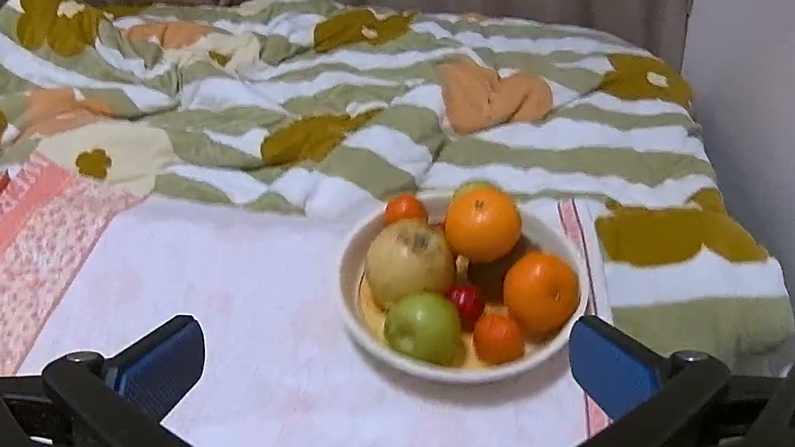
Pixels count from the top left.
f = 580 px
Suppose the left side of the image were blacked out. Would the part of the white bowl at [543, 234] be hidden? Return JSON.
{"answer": "no"}
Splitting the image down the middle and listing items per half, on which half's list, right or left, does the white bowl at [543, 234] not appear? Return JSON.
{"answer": "left"}
